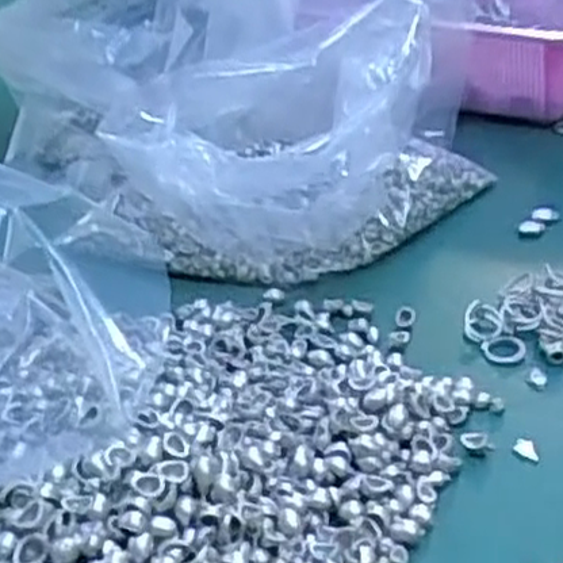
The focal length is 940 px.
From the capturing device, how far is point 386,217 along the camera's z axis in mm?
569

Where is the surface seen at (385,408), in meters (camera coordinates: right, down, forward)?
(0.047, 0.057, 0.423)

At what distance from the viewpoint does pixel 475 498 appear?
0.396m

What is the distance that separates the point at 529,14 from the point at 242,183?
0.426 metres

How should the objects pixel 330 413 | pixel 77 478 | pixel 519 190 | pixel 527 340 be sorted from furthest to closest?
pixel 519 190 > pixel 527 340 > pixel 330 413 > pixel 77 478

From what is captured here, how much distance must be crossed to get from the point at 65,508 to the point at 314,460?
0.350 ft

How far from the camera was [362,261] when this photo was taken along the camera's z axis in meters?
0.567

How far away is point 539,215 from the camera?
58.3 cm

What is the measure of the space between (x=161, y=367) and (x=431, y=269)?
17.3 centimetres

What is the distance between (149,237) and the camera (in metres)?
0.578

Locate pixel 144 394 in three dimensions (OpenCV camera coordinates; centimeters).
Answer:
(-6.1, 5.0, 42.2)

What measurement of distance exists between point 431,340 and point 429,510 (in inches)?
4.76

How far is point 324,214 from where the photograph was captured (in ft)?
1.775

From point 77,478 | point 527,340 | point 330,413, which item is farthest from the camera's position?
point 527,340

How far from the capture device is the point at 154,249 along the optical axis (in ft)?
1.880

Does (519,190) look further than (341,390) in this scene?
Yes

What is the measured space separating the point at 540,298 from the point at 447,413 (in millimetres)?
101

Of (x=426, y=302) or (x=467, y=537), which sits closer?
(x=467, y=537)

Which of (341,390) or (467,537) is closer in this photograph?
(467,537)

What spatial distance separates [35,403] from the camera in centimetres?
40.8

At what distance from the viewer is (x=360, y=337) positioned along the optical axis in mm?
494

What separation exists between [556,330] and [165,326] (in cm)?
20.6

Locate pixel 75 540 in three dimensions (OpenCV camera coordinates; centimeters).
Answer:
(-7.2, 9.1, 33.8)
